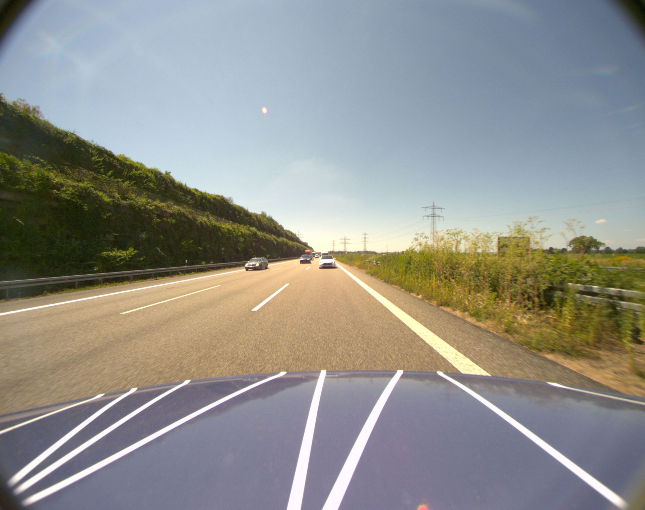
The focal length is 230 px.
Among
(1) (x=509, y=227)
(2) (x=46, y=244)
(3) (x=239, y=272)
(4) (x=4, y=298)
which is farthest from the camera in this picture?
(3) (x=239, y=272)

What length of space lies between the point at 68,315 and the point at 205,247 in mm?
24926

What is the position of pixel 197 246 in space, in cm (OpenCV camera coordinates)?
(-1602, -142, 2883)

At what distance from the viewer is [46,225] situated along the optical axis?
13.6m

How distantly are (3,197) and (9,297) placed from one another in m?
5.54

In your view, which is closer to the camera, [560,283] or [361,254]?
[560,283]

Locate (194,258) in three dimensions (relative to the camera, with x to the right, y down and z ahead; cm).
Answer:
(-1581, 11, 2766)

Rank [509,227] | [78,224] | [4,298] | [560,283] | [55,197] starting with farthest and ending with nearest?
[78,224] > [55,197] > [4,298] > [509,227] > [560,283]

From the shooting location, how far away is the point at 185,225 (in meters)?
27.3

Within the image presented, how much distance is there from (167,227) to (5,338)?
21.6 m

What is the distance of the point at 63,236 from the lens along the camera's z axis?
46.6 ft

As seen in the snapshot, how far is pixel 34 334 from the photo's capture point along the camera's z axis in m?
5.26

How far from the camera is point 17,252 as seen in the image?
467 inches

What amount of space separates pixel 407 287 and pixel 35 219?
20.7 m

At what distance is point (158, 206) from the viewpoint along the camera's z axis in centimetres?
2347

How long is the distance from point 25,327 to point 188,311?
3.68m

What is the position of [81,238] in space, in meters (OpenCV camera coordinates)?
(-16.39, -1.26, 15.36)

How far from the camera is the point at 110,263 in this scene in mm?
16074

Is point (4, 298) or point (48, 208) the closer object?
point (4, 298)

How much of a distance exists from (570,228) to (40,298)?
18689 mm

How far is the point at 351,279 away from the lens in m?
14.7

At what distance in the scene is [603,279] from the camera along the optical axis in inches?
158

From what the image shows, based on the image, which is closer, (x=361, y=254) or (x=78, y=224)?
(x=78, y=224)
